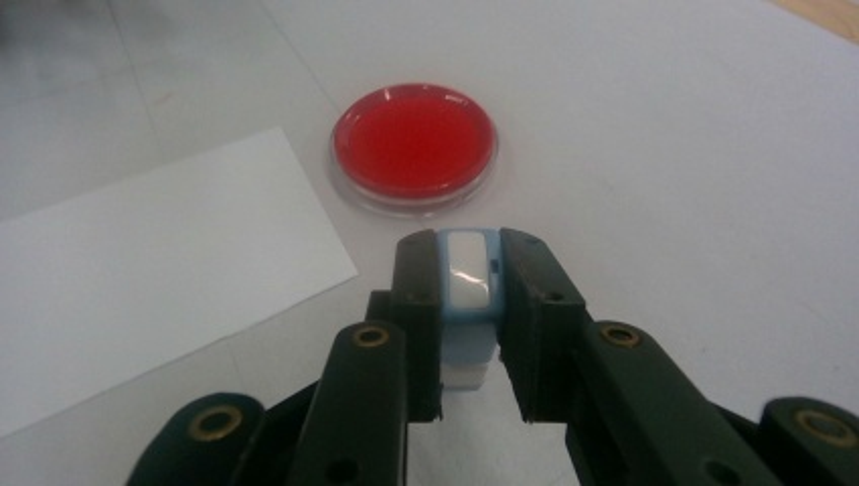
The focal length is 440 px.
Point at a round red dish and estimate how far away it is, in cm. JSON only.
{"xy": [412, 138], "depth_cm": 21.0}
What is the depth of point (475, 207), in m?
0.202
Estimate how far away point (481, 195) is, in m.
0.206
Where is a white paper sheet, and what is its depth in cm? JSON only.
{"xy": [146, 268], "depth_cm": 18.6}
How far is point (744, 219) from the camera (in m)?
0.196
